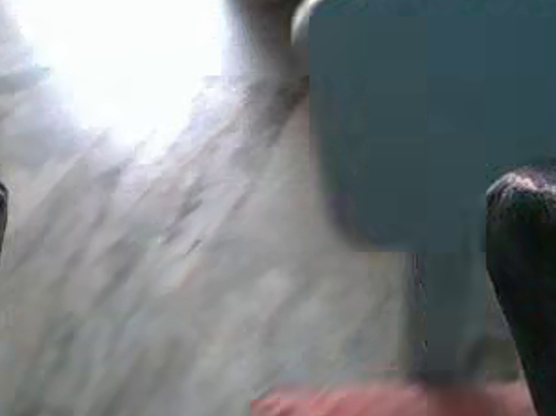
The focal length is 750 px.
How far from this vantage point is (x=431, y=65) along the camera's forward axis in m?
0.426

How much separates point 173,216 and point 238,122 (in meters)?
0.245

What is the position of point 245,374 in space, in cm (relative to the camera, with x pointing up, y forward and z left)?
(-20.9, 96.8, 4.2)

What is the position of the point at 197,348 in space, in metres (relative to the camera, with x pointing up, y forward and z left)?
(-0.184, 0.996, 0.106)

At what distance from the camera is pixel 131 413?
936 millimetres

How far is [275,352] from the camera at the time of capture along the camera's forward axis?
99.0cm

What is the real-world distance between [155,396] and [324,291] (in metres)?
0.270

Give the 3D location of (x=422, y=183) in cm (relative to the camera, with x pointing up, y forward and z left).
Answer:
(1.6, 46.4, -8.6)

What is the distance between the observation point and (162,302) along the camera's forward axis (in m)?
1.052

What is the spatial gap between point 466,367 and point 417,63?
23.7 cm

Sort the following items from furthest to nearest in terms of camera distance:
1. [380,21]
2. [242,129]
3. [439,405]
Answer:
[242,129], [439,405], [380,21]

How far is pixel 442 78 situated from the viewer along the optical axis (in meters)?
0.429

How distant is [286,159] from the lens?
4.108 feet

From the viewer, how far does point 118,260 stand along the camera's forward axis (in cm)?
111.1

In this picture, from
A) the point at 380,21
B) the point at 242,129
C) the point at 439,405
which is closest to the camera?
the point at 380,21

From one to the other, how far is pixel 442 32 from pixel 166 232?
783 millimetres

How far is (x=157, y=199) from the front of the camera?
3.930ft

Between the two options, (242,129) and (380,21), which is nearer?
(380,21)

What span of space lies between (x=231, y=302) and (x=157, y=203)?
236 millimetres

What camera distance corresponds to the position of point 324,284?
1062 millimetres

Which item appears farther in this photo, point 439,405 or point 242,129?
point 242,129

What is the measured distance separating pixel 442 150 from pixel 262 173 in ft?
2.581

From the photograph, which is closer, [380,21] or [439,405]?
[380,21]
